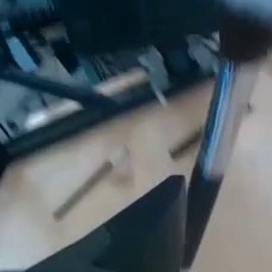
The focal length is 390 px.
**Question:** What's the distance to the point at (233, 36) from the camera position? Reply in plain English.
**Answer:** Estimated at 126 mm.

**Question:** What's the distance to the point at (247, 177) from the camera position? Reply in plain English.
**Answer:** Estimated at 447 mm.

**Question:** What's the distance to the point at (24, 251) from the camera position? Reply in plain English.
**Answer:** Estimated at 532 mm.

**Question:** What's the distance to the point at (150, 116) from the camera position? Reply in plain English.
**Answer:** Estimated at 709 mm.

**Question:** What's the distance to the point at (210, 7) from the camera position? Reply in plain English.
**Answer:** Estimated at 132 mm.

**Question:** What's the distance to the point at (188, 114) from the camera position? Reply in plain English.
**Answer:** Estimated at 655 mm.

